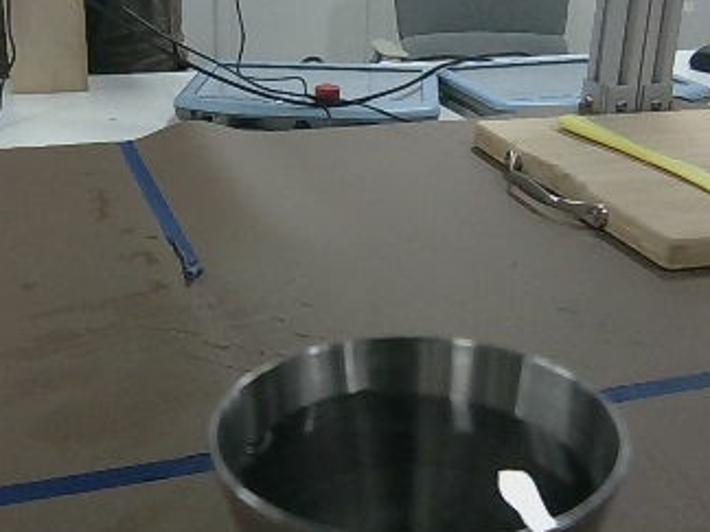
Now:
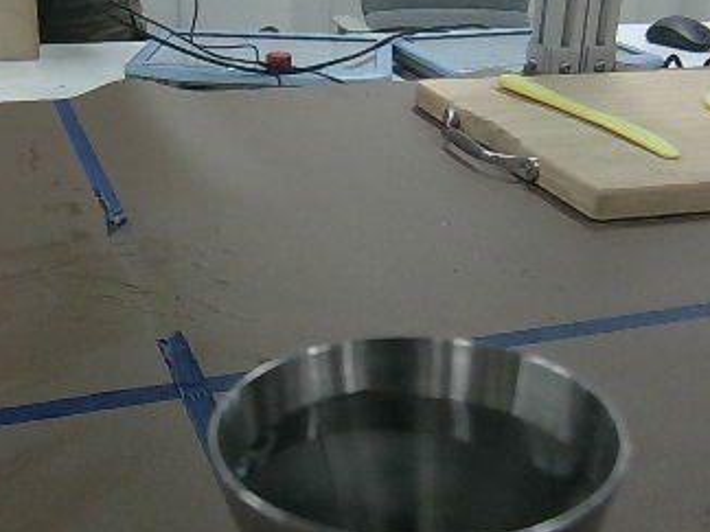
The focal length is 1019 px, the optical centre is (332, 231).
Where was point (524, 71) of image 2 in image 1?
[580, 109]
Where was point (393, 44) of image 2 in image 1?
[438, 75]
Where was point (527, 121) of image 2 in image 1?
[590, 164]
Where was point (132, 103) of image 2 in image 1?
[196, 146]
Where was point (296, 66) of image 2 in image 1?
[345, 99]
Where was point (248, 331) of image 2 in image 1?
hidden
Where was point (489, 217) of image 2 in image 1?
[561, 266]
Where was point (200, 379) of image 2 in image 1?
hidden
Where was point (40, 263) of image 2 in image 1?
[123, 316]
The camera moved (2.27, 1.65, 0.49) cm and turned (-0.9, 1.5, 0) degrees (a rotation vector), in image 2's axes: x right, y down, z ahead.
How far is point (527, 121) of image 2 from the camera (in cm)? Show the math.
In image 1: (590, 164)
Lens distortion: small
Without the rotation = (590, 164) rotated by (0.9, -1.5, 0) degrees = (562, 148)
Disparity in x = 562 - 527 = 35 px
Pixels from centre = 562 - 332 = 230 px
Depth = (focal length * move right - pixels from centre * move ahead) / disparity = (1019 * 2.27 - 230 * 0.49) / 35 = (2313.13 - 112.7) / 35 = 2200.43 / 35 = 62.9 cm
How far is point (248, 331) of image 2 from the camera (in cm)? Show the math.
In image 1: hidden, so can't triangulate
Depth by eye ~ 39.6 cm
